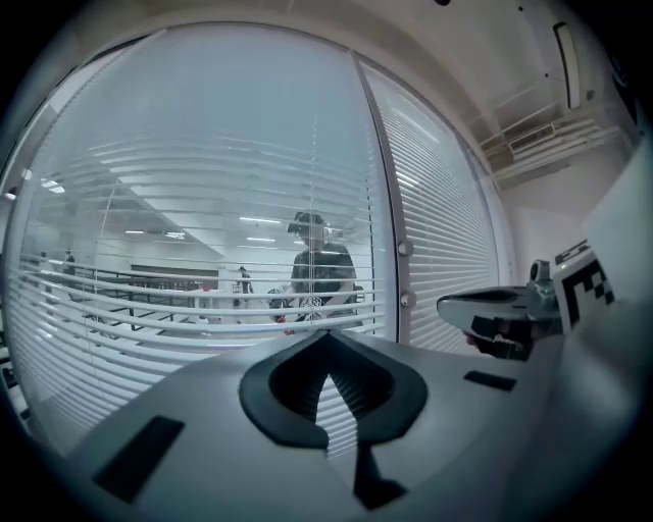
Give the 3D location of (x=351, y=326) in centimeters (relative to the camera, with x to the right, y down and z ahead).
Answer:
(5.1, 14.4, 31.1)

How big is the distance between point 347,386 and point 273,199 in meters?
0.297

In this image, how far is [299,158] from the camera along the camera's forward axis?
11.78 inches

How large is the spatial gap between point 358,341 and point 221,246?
25.3 centimetres

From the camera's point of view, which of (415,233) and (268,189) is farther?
(415,233)

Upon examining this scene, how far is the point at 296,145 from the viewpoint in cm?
29.8

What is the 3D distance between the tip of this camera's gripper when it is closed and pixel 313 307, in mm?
182

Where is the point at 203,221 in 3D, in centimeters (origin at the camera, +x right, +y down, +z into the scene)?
(-21.0, -6.4, 21.5)

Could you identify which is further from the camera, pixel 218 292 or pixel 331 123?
pixel 331 123

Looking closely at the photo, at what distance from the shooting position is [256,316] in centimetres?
23.9

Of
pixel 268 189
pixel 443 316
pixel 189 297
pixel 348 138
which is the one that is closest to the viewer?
pixel 443 316

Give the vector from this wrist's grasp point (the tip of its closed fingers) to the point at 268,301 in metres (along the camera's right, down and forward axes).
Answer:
(-0.110, 0.019, 0.142)

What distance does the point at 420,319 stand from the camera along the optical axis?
0.377m

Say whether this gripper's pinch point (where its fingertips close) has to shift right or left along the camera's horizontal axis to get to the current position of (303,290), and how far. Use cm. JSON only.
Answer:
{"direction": "left", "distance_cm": 5.3}

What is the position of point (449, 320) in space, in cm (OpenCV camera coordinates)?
(13.3, 6.7, 13.6)

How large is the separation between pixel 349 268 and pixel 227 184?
0.293 metres

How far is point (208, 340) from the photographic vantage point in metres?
0.201

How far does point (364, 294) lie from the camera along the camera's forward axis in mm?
329

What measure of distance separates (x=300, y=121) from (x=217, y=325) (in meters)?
0.477

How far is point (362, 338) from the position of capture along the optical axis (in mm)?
87

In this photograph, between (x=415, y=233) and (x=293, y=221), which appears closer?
(x=293, y=221)

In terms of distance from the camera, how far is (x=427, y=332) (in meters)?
0.385

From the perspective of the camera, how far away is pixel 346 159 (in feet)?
1.144

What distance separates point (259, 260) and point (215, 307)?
4.30 inches

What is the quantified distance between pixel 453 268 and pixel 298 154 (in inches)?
25.02

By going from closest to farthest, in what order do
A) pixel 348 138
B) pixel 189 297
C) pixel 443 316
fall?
pixel 443 316 < pixel 189 297 < pixel 348 138

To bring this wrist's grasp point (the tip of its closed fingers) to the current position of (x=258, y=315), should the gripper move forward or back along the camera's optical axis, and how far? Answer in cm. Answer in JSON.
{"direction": "forward", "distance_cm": 12.8}
